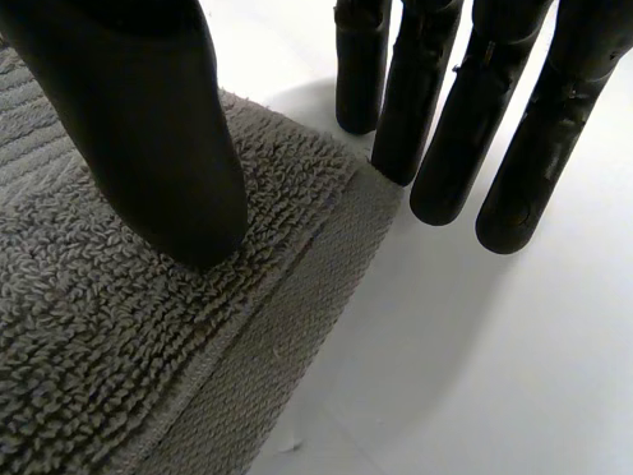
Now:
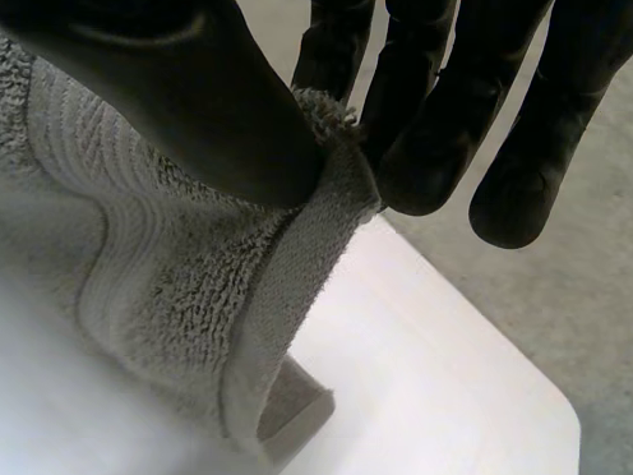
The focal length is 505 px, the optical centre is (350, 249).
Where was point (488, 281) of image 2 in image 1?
out of view
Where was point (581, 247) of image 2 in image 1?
out of view
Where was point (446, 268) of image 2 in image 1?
out of view
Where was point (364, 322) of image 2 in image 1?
out of view
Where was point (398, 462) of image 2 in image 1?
out of view
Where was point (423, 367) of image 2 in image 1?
out of view
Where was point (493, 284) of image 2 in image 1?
out of view
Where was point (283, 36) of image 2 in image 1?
out of view
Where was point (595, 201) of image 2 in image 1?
out of view
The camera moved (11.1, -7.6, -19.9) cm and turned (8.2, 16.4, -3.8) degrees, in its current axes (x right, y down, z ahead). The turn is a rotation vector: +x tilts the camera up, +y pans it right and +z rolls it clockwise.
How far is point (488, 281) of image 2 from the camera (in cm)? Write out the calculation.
Match in image 1: out of view, so can't triangulate
Estimated depth ≈ 73.3 cm
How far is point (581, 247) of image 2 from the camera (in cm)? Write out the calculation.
Match in image 1: out of view, so can't triangulate
Estimated depth ≈ 66.6 cm
